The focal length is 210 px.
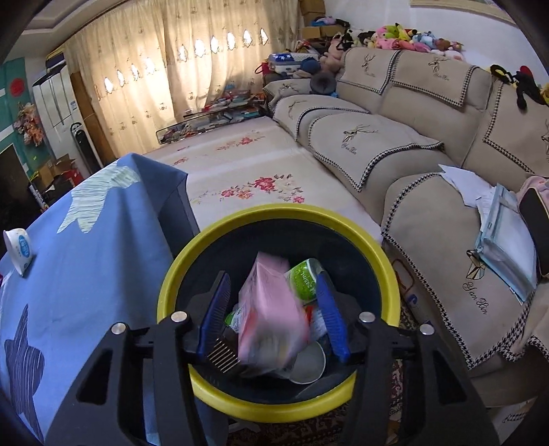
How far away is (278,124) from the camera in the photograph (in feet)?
6.25

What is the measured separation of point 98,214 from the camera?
9.43 inches

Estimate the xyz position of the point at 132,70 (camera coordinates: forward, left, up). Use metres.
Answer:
(1.627, 1.715, 1.888)

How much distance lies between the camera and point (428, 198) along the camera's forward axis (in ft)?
1.74

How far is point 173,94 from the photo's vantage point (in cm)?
210.1

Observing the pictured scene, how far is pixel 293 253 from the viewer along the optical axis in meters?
0.29

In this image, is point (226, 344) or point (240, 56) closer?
point (226, 344)

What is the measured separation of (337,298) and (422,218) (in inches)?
24.45

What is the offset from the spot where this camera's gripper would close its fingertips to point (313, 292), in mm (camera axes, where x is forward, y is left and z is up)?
(115, -49, -46)

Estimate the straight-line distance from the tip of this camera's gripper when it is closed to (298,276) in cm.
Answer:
12.8

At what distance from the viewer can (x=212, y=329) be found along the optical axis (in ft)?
0.25

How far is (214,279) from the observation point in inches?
10.31

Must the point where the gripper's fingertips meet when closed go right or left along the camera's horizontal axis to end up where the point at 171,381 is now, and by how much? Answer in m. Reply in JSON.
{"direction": "left", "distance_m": 0.030}

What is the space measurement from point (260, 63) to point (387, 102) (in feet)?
5.94

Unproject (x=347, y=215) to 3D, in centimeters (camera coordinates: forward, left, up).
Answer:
(90.6, -33.8, 3.9)

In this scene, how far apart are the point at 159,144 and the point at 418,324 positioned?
310.7 cm

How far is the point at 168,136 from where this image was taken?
2.15m

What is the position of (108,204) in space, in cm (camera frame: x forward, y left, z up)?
(25.2, 25.4, 3.0)

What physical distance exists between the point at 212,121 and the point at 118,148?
1.40 meters

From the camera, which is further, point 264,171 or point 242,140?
point 242,140

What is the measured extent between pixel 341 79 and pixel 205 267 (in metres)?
2.02

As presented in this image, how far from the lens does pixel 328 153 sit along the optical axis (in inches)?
40.62

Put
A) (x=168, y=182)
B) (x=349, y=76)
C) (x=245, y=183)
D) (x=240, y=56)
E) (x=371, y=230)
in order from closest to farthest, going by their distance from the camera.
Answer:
(x=168, y=182), (x=371, y=230), (x=245, y=183), (x=349, y=76), (x=240, y=56)

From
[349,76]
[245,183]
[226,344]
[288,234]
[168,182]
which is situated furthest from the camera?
[349,76]

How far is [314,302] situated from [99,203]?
0.36m

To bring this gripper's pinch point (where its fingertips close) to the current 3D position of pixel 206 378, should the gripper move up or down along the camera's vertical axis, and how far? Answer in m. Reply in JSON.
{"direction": "down", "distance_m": 0.106}

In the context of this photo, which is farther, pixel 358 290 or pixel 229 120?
pixel 229 120
